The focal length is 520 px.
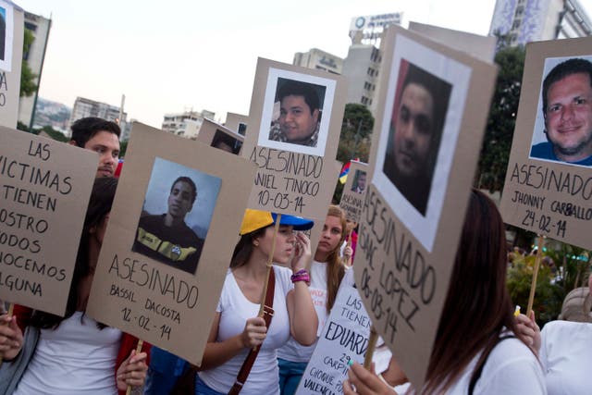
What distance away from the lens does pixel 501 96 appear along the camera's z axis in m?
29.0

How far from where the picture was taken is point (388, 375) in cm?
187

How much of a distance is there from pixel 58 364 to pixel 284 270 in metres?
1.38

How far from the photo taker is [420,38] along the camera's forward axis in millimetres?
1227

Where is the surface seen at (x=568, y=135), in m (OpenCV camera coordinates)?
(1.28, -0.29, 2.44)

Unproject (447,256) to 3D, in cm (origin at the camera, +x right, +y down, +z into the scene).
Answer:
(31, 12, 107)

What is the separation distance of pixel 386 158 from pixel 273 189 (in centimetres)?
172

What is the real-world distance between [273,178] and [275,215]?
329 millimetres

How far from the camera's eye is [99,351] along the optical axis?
2.38 m

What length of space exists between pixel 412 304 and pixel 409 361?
0.13 metres

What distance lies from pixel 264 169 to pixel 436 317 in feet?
7.03

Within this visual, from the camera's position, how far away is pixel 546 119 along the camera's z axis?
2514mm

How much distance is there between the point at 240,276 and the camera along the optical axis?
120 inches

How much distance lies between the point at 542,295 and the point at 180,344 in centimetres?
726

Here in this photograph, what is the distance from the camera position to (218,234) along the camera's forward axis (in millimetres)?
2170

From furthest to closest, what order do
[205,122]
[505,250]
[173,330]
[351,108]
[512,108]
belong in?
[351,108], [512,108], [205,122], [173,330], [505,250]

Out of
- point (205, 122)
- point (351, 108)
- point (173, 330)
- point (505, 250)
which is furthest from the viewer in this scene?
point (351, 108)

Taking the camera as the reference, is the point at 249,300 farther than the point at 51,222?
Yes

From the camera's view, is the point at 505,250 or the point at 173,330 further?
the point at 173,330

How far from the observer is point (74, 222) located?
7.14ft

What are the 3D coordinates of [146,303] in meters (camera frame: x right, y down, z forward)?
(-0.64, 0.46, 2.22)

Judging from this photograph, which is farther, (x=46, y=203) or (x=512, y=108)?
(x=512, y=108)

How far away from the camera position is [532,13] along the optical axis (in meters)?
68.8
